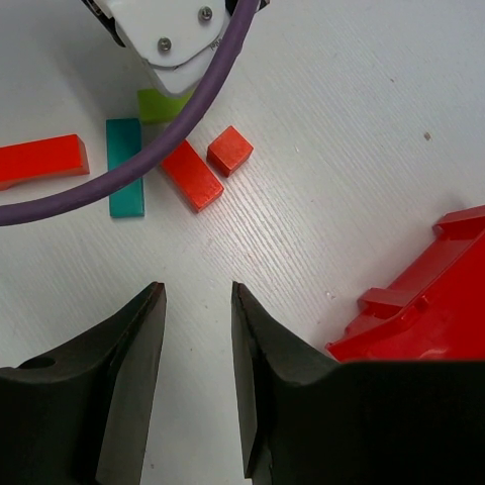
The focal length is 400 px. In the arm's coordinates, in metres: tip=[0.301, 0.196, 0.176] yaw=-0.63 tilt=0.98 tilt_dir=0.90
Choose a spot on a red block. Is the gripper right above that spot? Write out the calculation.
Red block: at (4, 167)
Going straight down, the gripper lands at: (194, 288)
Gap right in the image: about -0.140 m
Gap up in the image: about 0.086 m
Image right, in the arm's axes = (cos(yaw), sin(yaw)) = (cos(-0.63), sin(-0.63)) = (0.808, -0.589)
Image up, in the arm's axes = (-sin(yaw), cos(yaw)) = (0.589, 0.808)
Move = gap right * image right + gap up * image up = -0.140 * (0.808, -0.589) + 0.086 * (0.589, 0.808) = (-0.062, 0.152) m
Target = tip + move = (0.301, 0.196) + (-0.062, 0.152) = (0.239, 0.348) m
Distance to move = sqrt((-0.062)^2 + 0.152^2) = 0.164 m
Lined up (within 0.02 m)? 0.164 >= 0.02, so no
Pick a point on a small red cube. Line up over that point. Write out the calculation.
Small red cube: at (228, 151)
Going straight down, the gripper lands at: (194, 288)
Gap right in the image: about 0.024 m
Gap up in the image: about 0.101 m
Image right, in the arm's axes = (cos(yaw), sin(yaw)) = (cos(-0.63), sin(-0.63)) = (0.808, -0.589)
Image up, in the arm's axes = (-sin(yaw), cos(yaw)) = (0.589, 0.808)
Move = gap right * image right + gap up * image up = 0.024 * (0.808, -0.589) + 0.101 * (0.589, 0.808) = (0.079, 0.067) m
Target = tip + move = (0.301, 0.196) + (0.079, 0.067) = (0.380, 0.263) m
Distance to move = sqrt(0.079^2 + 0.067^2) = 0.104 m
Already lined up (within 0.02 m)? 0.104 >= 0.02, so no
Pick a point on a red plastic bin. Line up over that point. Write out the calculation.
Red plastic bin: at (464, 302)
Going straight down, the gripper lands at: (194, 288)
Gap right in the image: about 0.222 m
Gap up in the image: about -0.010 m
Image right, in the arm's axes = (cos(yaw), sin(yaw)) = (cos(-0.63), sin(-0.63)) = (0.808, -0.589)
Image up, in the arm's axes = (-sin(yaw), cos(yaw)) = (0.589, 0.808)
Move = gap right * image right + gap up * image up = 0.222 * (0.808, -0.589) + (-0.010) * (0.589, 0.808) = (0.173, -0.139) m
Target = tip + move = (0.301, 0.196) + (0.173, -0.139) = (0.474, 0.057) m
Distance to move = sqrt(0.173^2 + (-0.139)^2) = 0.222 m
Already lined up (within 0.02 m)? 0.222 >= 0.02, so no
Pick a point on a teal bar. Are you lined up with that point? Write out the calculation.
Teal bar: at (123, 131)
Going straight down, the gripper lands at: (194, 288)
Gap right in the image: about -0.056 m
Gap up in the image: about 0.119 m
Image right, in the arm's axes = (cos(yaw), sin(yaw)) = (cos(-0.63), sin(-0.63)) = (0.808, -0.589)
Image up, in the arm's axes = (-sin(yaw), cos(yaw)) = (0.589, 0.808)
Move = gap right * image right + gap up * image up = -0.056 * (0.808, -0.589) + 0.119 * (0.589, 0.808) = (0.025, 0.129) m
Target = tip + move = (0.301, 0.196) + (0.025, 0.129) = (0.326, 0.325) m
Distance to move = sqrt(0.025^2 + 0.129^2) = 0.131 m
Lined up (within 0.02 m)? 0.131 >= 0.02, so no
